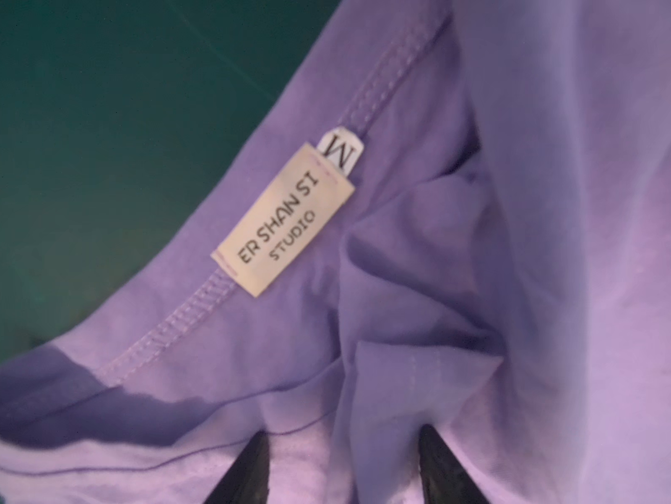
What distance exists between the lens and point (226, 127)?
0.075 m

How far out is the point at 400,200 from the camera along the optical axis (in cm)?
7.2

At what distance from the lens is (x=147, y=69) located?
0.072m

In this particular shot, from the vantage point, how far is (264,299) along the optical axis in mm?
83

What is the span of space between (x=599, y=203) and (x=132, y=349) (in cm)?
13.0

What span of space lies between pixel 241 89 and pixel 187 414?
0.090 meters

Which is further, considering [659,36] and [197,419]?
[197,419]

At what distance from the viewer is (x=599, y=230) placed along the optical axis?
6.8cm

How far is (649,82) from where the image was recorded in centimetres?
6.2

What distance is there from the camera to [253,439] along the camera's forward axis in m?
0.082

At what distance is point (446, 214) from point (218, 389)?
8.3cm

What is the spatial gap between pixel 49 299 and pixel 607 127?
149 millimetres

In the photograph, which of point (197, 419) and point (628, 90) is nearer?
point (628, 90)

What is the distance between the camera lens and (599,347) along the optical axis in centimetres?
8.1

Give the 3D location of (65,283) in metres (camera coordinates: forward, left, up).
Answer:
(0.080, 0.074, -0.008)

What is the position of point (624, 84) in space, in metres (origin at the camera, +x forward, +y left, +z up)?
(0.063, -0.064, 0.035)

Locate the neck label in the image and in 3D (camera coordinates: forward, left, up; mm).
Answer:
(284,222), at (77, 14, 7)
